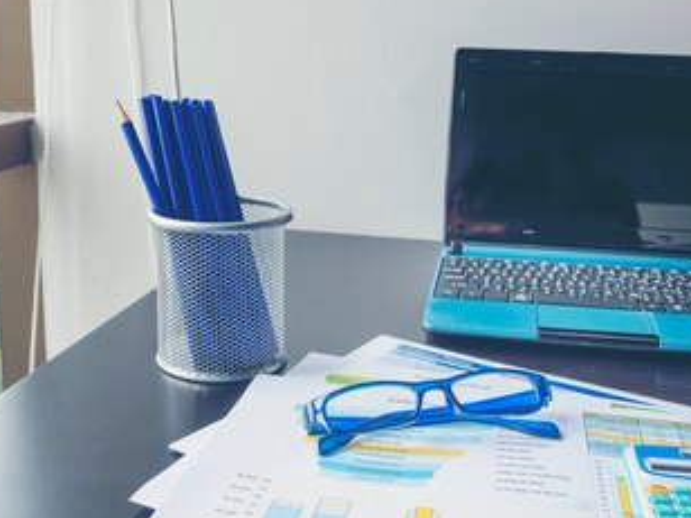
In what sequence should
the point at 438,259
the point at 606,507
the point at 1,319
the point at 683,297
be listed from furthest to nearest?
the point at 1,319 → the point at 438,259 → the point at 683,297 → the point at 606,507

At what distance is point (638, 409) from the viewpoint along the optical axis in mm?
680

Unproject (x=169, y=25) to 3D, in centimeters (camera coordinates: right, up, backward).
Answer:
(-23, 31, -119)

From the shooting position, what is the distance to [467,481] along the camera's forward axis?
1.89 ft

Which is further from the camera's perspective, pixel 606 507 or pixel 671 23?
pixel 671 23

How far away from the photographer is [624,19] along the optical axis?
107cm

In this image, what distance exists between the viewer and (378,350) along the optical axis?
782mm

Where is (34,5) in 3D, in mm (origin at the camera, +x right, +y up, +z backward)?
(-428, 349, -1238)

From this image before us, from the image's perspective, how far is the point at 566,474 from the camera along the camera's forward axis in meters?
0.58

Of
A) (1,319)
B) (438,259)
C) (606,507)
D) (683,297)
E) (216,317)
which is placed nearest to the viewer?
(606,507)

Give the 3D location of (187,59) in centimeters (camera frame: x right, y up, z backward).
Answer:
(-21, 26, -119)

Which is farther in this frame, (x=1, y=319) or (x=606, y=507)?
(x=1, y=319)

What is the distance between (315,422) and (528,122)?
0.50m

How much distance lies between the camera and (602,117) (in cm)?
99

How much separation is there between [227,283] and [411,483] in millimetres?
233

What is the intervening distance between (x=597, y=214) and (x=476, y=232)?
129 mm

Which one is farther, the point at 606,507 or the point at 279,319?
the point at 279,319

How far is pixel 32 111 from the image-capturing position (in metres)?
1.28

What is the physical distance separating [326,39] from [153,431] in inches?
25.3

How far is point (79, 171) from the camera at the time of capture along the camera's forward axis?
127cm

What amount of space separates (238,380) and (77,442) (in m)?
0.14

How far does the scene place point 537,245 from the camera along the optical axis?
1.01m

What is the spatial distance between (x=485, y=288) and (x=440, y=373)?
185 millimetres
